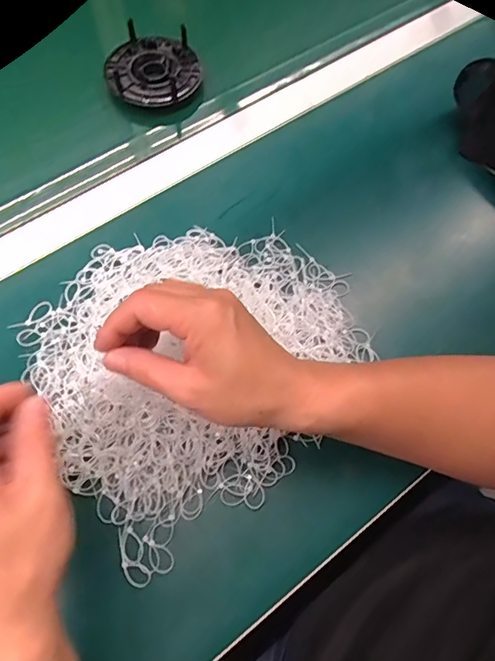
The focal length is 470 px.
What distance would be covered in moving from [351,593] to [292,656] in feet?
0.312

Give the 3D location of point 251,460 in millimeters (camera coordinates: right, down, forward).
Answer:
(3, 99, 359)

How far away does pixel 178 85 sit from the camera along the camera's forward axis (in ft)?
1.595

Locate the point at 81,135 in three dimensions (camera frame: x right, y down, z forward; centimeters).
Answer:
(-17.3, -20.3, 48.8)

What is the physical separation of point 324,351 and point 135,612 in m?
0.235

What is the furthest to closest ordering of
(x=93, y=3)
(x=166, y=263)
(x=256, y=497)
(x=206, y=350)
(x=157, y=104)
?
(x=93, y=3) → (x=157, y=104) → (x=166, y=263) → (x=256, y=497) → (x=206, y=350)

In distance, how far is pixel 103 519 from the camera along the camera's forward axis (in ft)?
1.127

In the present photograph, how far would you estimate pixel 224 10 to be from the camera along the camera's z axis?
0.622 m

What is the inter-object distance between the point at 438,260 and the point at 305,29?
31.0 cm

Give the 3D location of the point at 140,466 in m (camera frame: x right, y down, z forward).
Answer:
(-0.081, 0.102, 0.353)

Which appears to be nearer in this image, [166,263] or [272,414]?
[272,414]

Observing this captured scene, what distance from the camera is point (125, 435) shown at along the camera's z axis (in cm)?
35.6

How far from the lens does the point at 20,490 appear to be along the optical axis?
0.243 m

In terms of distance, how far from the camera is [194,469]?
0.355 m

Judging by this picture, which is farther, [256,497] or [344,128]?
[344,128]

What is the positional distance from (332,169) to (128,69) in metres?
0.240

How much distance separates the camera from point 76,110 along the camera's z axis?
0.484 metres

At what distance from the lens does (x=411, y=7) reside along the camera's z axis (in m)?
0.511

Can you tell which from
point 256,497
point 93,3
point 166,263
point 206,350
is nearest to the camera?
point 206,350

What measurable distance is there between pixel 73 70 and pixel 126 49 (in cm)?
6.1

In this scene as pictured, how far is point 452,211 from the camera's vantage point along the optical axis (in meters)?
0.489

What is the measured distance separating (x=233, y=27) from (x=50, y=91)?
27.6 cm

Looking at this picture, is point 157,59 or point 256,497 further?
point 157,59
